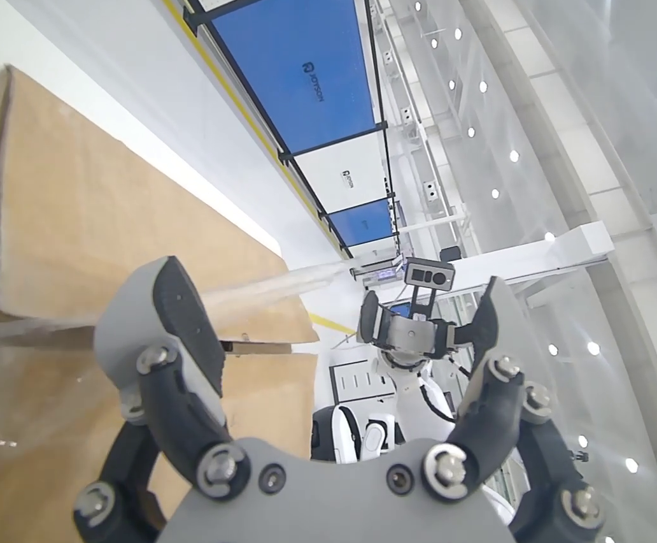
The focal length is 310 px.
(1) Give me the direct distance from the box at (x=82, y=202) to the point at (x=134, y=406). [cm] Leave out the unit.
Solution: 11.7
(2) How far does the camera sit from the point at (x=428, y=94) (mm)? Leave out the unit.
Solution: 6763
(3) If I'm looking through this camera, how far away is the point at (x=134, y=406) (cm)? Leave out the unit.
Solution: 7.7
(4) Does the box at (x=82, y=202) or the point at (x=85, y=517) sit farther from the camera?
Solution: box at (x=82, y=202)
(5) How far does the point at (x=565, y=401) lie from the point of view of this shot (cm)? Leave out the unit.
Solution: 600.1
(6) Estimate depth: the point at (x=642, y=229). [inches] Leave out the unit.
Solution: 188.1
